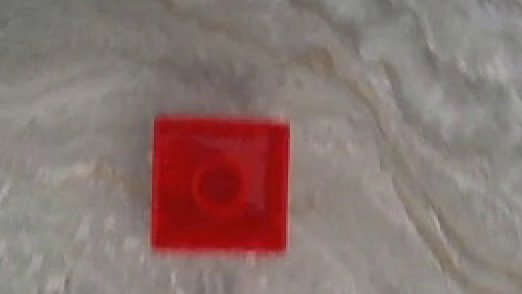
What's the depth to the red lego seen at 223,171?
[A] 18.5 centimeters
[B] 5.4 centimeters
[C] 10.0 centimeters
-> [A]
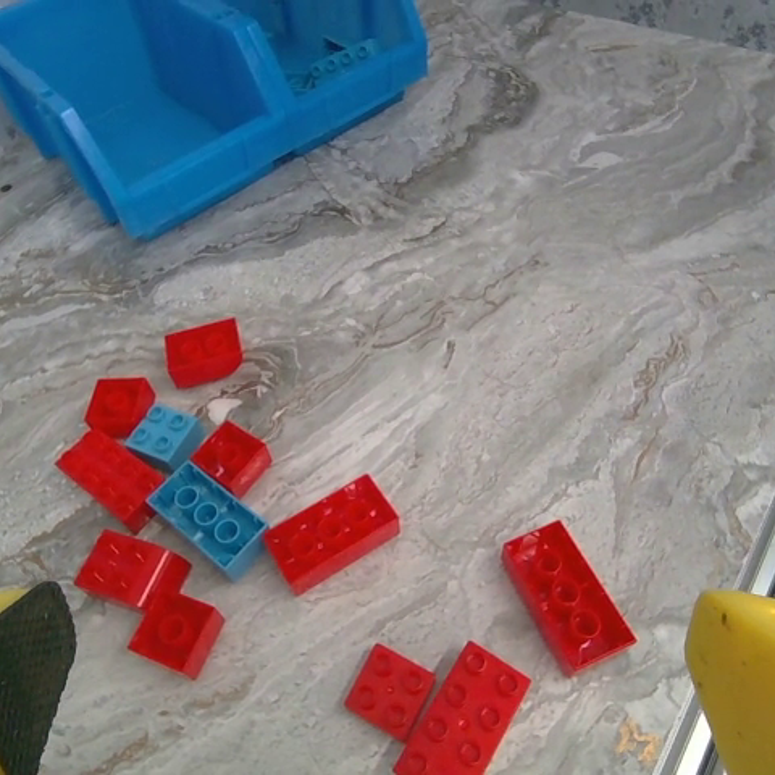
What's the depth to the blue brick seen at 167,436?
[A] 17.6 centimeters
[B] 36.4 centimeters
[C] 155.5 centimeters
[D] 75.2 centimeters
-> [B]
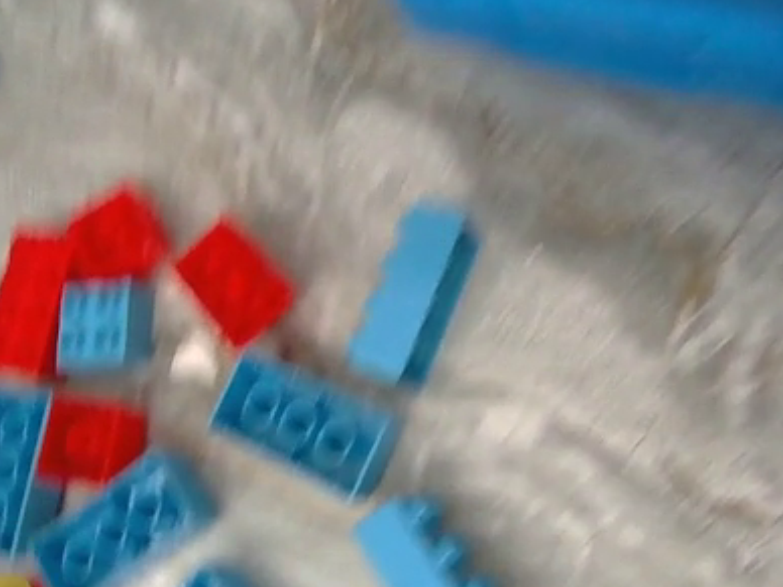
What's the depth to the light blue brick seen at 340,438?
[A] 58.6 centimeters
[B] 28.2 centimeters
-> [B]
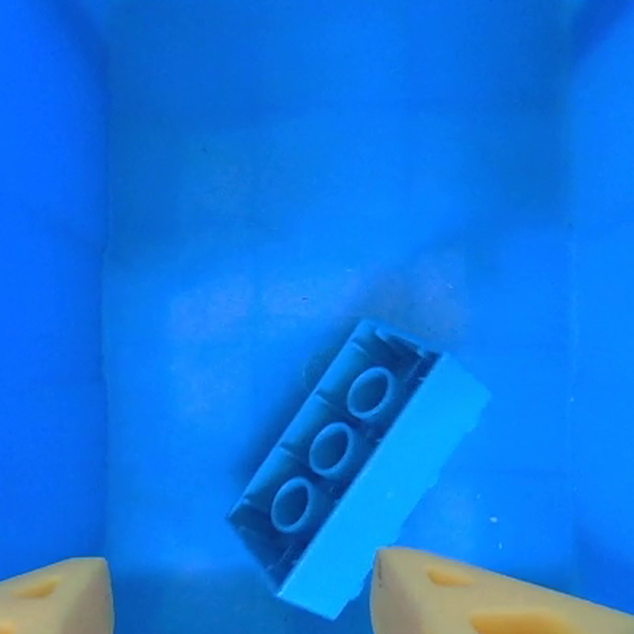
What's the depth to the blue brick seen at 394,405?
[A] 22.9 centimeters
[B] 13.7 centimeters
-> [B]
